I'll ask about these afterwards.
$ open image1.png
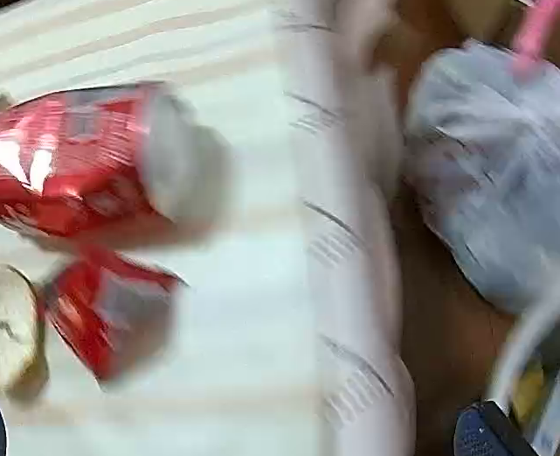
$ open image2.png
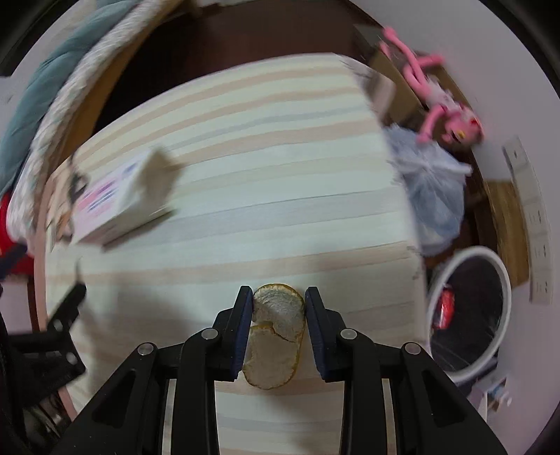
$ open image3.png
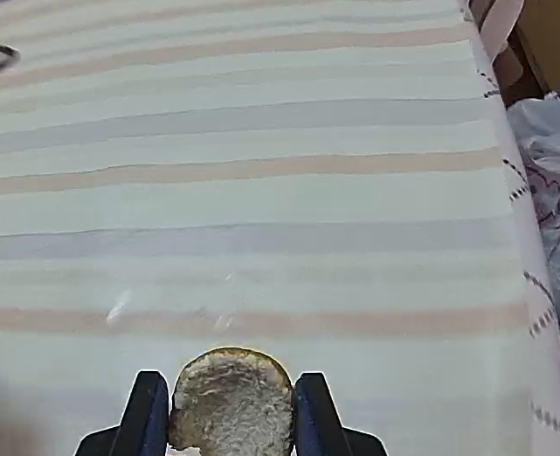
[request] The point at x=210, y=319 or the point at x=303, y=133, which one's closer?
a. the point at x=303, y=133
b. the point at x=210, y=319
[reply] b
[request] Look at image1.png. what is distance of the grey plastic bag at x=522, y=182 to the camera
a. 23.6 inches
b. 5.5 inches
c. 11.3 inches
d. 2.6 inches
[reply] a
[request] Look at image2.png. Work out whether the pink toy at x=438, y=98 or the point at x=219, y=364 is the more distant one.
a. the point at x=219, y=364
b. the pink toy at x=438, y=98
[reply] b
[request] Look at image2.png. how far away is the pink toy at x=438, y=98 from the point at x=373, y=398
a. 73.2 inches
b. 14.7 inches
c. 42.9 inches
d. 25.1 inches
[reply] d
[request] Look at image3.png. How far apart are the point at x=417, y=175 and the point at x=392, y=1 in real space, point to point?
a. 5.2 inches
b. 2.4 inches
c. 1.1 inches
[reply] a
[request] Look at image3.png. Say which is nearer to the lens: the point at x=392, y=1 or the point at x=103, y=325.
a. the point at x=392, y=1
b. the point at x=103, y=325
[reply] b
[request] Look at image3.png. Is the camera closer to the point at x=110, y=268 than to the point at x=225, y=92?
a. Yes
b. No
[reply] a
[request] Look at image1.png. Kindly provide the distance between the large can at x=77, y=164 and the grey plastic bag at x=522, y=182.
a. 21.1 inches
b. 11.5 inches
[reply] a
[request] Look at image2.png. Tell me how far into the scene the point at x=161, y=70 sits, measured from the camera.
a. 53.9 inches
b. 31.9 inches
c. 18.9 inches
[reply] b
